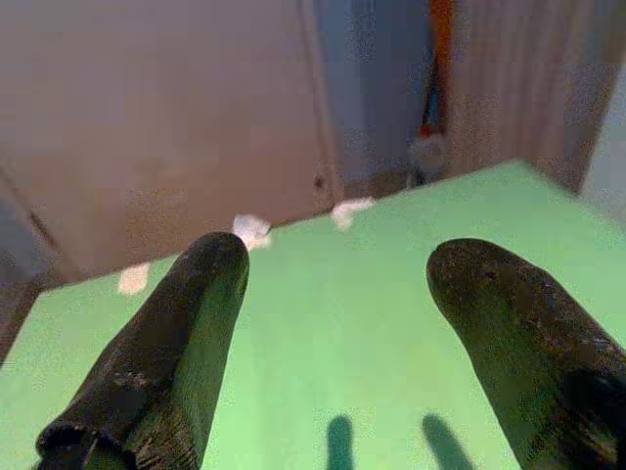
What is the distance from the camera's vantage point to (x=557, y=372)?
61 millimetres

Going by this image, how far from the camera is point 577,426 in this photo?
5.8cm

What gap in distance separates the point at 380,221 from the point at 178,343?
1.253ft

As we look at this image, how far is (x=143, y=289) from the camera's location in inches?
15.92

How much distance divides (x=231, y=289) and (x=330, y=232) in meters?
0.341

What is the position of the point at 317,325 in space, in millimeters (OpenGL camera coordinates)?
(4, -79, -329)

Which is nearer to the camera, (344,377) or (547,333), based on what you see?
(547,333)

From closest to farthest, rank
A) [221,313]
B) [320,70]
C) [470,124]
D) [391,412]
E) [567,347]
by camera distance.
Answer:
[567,347]
[221,313]
[391,412]
[470,124]
[320,70]

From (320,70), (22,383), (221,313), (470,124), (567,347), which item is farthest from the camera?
(320,70)

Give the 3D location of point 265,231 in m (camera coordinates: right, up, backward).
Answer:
(-0.054, -0.001, -0.450)

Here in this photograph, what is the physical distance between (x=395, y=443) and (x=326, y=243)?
0.211 meters

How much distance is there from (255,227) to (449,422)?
0.932ft

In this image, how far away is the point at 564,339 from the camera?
2.46 inches

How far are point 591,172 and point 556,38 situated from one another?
27.1cm

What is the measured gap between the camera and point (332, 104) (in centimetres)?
111.3

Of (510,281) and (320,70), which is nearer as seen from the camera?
(510,281)

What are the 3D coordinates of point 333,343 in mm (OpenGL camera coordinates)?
(16, -89, -313)

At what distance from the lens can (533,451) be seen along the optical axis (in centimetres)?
6.9

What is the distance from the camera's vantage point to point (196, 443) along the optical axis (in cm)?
6.7

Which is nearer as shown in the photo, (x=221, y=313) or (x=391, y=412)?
(x=221, y=313)

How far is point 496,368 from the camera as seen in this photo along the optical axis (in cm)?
7.8

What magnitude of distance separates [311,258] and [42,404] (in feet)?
0.840

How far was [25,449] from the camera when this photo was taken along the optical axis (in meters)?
0.286
